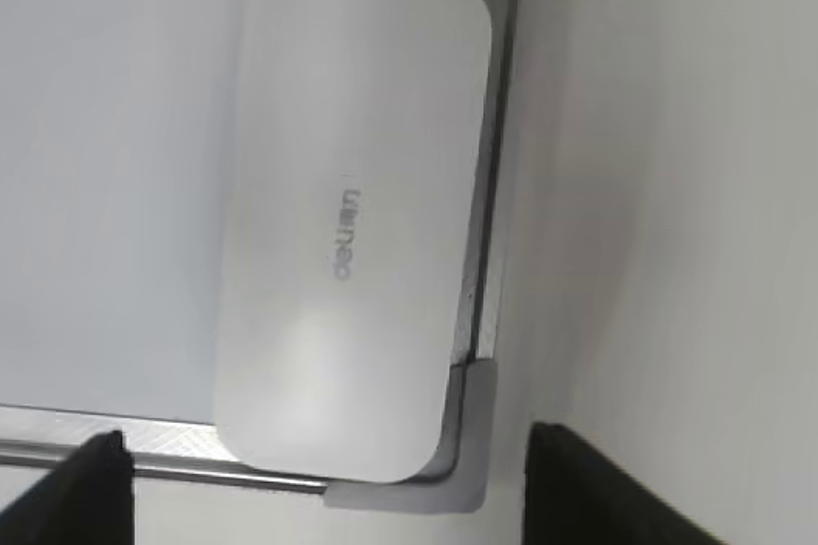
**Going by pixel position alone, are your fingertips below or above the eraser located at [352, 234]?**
below

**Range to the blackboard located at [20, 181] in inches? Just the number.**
9.0

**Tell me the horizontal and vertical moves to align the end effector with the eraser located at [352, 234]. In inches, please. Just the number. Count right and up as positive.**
(0.4, 0.3)

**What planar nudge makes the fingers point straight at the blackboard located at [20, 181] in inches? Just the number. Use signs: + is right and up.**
(-3.5, 0.6)

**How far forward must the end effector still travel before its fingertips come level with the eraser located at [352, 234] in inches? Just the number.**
4.1

